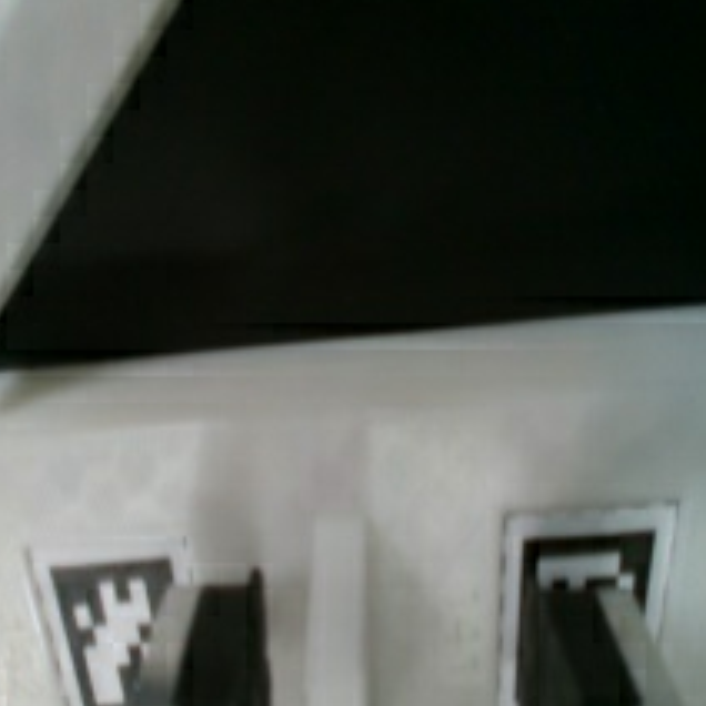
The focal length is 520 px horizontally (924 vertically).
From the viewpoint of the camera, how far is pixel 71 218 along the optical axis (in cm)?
8.3

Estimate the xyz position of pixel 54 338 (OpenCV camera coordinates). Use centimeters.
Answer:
(-4.9, -0.1, 8.8)

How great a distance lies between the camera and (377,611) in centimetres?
8.7

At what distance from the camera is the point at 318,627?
0.224 ft

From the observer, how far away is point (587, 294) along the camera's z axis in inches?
3.30

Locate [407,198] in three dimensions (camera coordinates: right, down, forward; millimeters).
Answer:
(8, -13, 81)

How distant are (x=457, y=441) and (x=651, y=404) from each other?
0.091 ft

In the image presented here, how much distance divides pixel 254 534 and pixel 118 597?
26 mm

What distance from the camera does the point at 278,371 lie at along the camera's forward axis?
8.3 cm

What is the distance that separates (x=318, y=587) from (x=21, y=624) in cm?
4.8

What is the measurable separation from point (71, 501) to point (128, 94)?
0.119 ft

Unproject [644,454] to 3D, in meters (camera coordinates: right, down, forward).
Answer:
(0.042, 0.008, 0.076)

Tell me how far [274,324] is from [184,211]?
0.056 feet

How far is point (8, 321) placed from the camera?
0.287 ft

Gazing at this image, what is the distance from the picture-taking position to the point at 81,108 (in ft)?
0.220

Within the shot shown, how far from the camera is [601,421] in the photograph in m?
0.075

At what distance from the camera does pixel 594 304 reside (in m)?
0.085

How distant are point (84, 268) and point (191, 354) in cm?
1.8
